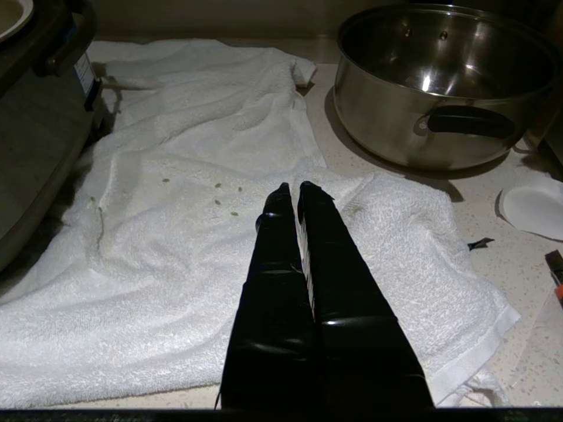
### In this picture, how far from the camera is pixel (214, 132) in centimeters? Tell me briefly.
49.8 cm from the camera.

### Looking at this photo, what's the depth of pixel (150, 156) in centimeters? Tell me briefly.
It's about 45.5 cm away.

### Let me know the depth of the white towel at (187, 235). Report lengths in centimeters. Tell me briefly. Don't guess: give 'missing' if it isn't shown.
It's 37.6 cm away.

